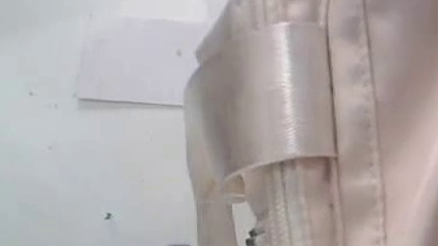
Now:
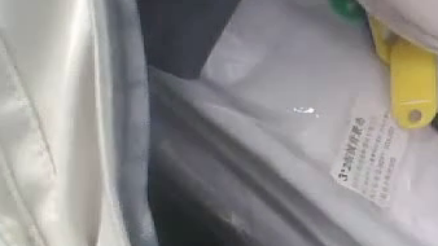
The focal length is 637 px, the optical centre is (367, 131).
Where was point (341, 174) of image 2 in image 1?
out of view
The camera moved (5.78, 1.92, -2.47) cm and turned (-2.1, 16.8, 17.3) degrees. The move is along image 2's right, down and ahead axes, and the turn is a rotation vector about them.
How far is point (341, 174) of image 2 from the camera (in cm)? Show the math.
In image 1: out of view, so can't triangulate
Depth: about 27.2 cm
